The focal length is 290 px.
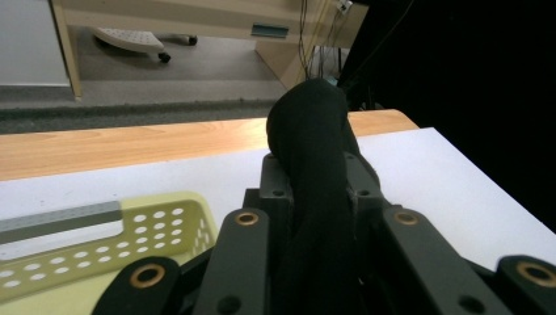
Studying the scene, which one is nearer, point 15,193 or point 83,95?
point 15,193

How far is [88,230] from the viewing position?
27.9 centimetres

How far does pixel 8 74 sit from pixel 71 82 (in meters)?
0.190

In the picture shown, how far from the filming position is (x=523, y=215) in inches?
20.39

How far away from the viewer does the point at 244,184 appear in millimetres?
382

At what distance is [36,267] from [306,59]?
5.415ft

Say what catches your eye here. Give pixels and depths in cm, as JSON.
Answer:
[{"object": "black cloth", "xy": [315, 163], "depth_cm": 8.8}]

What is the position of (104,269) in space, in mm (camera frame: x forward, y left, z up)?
(252, 155, -100)

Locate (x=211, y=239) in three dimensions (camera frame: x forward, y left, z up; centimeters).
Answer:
(22.8, 5.3, -6.6)

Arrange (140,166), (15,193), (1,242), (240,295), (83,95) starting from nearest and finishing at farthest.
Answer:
(240,295)
(1,242)
(15,193)
(140,166)
(83,95)

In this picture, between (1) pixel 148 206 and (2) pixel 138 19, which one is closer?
(1) pixel 148 206

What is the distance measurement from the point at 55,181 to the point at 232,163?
0.663 ft

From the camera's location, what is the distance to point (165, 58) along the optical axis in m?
1.632

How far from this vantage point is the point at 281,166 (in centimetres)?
10.3

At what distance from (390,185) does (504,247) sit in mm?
195

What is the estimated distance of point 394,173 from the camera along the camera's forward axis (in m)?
0.495

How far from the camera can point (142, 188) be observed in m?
0.332

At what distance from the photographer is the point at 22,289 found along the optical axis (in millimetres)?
222
